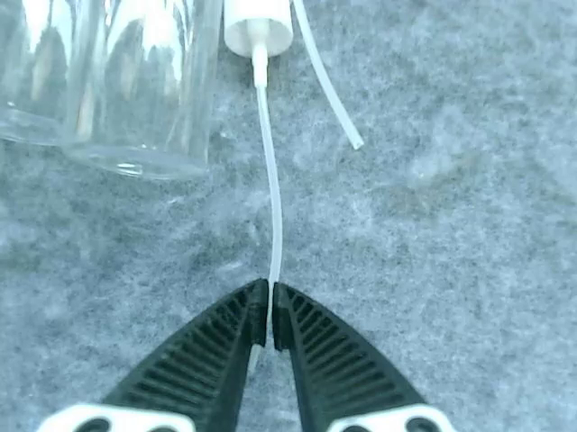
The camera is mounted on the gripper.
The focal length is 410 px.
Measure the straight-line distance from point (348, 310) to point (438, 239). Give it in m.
About 0.038m apart.
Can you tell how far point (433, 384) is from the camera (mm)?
It's about 127mm away.
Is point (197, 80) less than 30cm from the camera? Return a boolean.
true
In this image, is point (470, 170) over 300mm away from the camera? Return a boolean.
false
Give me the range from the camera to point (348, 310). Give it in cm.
13.2cm from the camera.
